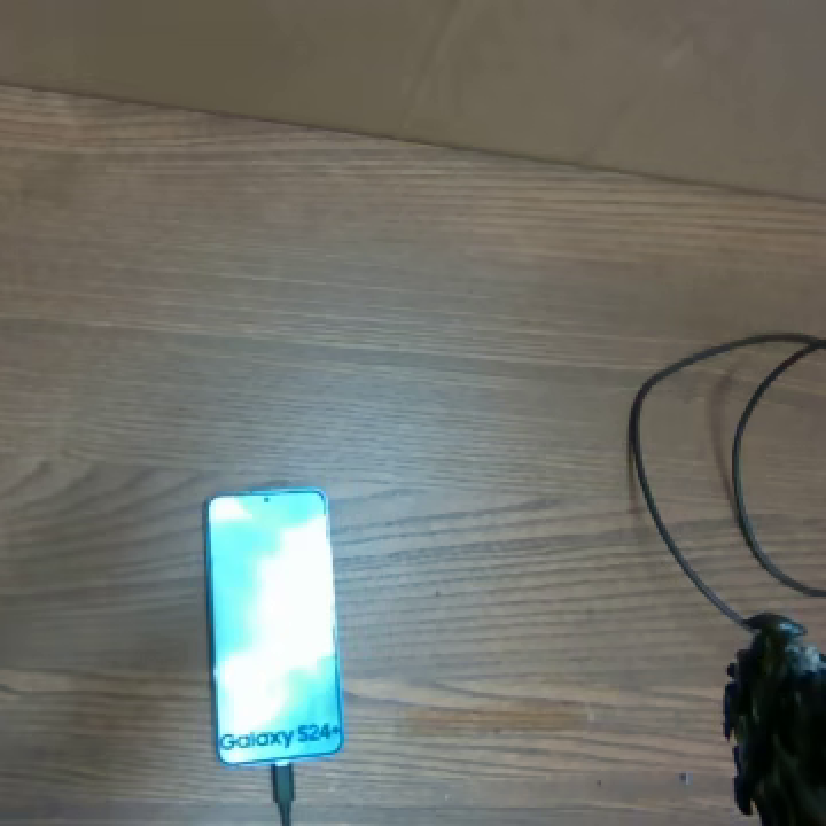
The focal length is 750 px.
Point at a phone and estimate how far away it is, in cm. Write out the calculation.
Position in the image: (267, 526)
Edges: (268, 493), (280, 761)
Size in pixels = sqrt((280 - 268)^2 + (761 - 493)^2) = 268 px
Physical size ≈ 15.8 cm
Distance = focal length * physical size / size in pixels = 750 * 15.8 / 268 = 44.2 cm
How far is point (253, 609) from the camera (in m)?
0.453
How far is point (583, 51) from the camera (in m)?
0.462
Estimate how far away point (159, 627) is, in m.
0.448
